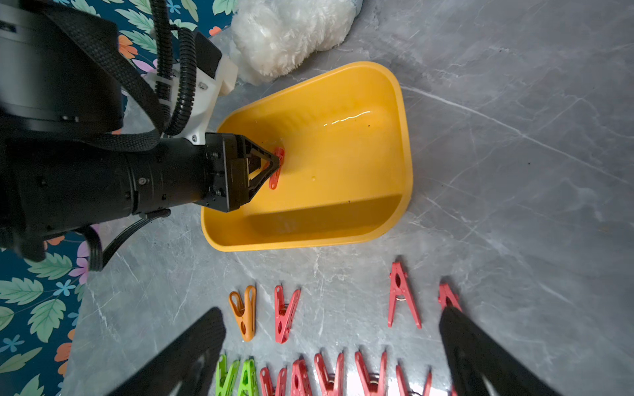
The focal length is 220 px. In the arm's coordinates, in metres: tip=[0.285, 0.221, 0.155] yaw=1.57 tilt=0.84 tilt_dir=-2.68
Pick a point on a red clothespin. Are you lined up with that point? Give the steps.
Red clothespin: pixel (399, 289)
Where the gripper would land if lowered vertically: (389, 287)
Offset right in the image ≈ 0.010 m
Offset up in the image ≈ -0.001 m
Image right, in the arm's axes = (cos(yaw), sin(yaw)) = (cos(1.57), sin(1.57)) = (0.001, 1.000)
Image up, in the arm's axes = (-sin(yaw), cos(yaw)) = (-1.000, 0.001)
Move = offset right · image right + offset up · image up = 0.010 · (0.001, 1.000) + (-0.001) · (-1.000, 0.001) = (0.001, 0.010) m
Target = tip + move = (0.285, 0.221) + (0.001, 0.010) = (0.286, 0.231) m
Length of the move = √(0.001² + 0.010²) = 0.010 m
Lined up (within 0.02 m)? 0.010 < 0.02, so yes
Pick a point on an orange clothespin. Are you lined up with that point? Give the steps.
Orange clothespin: pixel (243, 308)
Where the gripper would land if lowered vertically: (389, 287)
Offset right in the image ≈ -0.189 m
Offset up in the image ≈ -0.035 m
Image right, in the arm's axes = (cos(yaw), sin(yaw)) = (cos(1.57), sin(1.57)) = (0.001, 1.000)
Image up, in the arm's axes = (-sin(yaw), cos(yaw)) = (-1.000, 0.001)
Move = offset right · image right + offset up · image up = -0.189 · (0.001, 1.000) + (-0.035) · (-1.000, 0.001) = (0.035, -0.189) m
Target = tip + move = (0.285, 0.221) + (0.035, -0.189) = (0.320, 0.032) m
Length of the move = √(0.035² + (-0.189)²) = 0.192 m
Lined up (within 0.02 m)? 0.192 ≥ 0.02, so no
